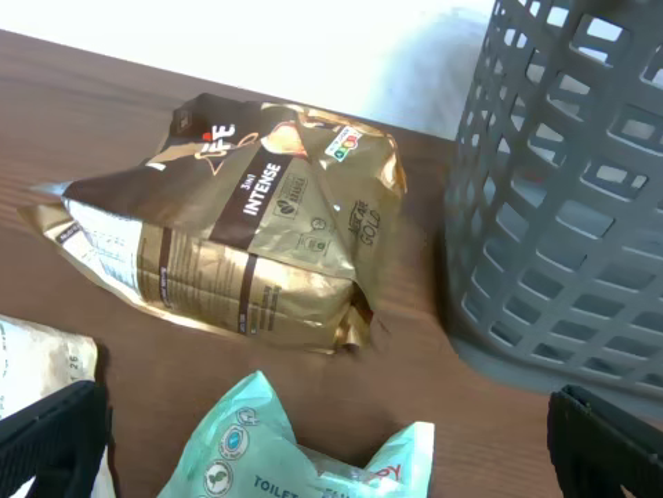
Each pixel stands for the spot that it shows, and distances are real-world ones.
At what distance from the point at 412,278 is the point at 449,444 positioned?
0.458 feet

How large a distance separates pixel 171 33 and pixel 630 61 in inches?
21.57

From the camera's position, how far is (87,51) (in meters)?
0.577

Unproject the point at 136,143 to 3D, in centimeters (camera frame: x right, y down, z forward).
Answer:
(-19.3, -10.4, 44.0)

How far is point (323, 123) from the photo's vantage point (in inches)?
15.43

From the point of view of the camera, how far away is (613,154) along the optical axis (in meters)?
0.187

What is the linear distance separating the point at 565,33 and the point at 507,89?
67 millimetres

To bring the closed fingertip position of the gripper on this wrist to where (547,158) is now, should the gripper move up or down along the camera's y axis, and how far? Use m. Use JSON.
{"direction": "up", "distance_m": 0.079}

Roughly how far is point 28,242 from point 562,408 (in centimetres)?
34.5

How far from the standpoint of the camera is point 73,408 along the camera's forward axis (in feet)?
0.276

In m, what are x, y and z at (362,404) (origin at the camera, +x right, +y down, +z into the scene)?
(0.019, 0.096, 0.277)

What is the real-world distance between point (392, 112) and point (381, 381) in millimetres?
412

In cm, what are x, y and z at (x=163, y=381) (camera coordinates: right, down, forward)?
(-9.8, 7.7, 26.0)

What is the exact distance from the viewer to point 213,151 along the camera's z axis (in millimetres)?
303

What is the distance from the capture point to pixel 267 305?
263 millimetres

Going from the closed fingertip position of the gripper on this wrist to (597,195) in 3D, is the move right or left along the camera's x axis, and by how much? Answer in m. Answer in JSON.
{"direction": "right", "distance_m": 0.120}

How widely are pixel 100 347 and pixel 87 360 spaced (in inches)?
1.13

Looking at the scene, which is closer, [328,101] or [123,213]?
[123,213]

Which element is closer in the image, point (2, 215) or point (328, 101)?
point (2, 215)

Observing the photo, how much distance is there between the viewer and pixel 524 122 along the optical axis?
0.726 feet

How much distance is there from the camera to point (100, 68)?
0.550m

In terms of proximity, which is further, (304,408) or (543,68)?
(304,408)

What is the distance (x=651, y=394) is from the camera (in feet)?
0.955

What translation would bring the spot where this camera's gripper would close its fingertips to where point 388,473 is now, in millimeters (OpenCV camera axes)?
(26, 62, 96)

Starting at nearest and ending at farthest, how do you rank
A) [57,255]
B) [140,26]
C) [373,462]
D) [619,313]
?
[373,462] → [619,313] → [57,255] → [140,26]

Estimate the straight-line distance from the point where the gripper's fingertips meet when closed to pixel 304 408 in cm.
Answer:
18.2

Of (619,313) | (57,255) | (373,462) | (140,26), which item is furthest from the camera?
(140,26)
